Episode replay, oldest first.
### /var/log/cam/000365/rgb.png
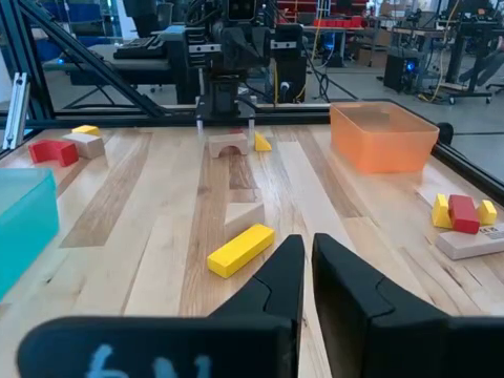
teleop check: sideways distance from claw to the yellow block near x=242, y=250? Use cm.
4.4 cm left, roughly.
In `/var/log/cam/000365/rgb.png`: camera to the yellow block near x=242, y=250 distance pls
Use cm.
It's about 33.1 cm away.
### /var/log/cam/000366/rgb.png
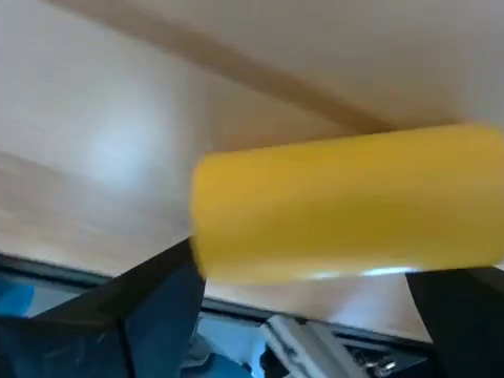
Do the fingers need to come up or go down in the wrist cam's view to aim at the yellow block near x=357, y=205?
Should be up.
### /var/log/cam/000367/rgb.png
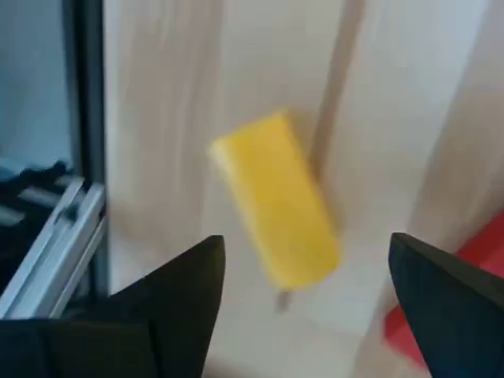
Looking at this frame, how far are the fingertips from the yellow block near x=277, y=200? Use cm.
Roughly 2.7 cm.
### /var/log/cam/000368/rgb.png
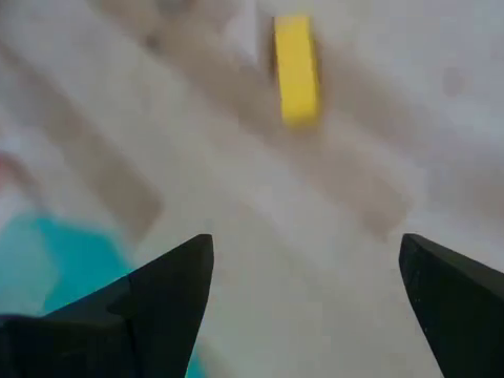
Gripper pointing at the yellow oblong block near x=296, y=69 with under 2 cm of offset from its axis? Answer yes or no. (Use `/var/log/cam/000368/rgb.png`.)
No.
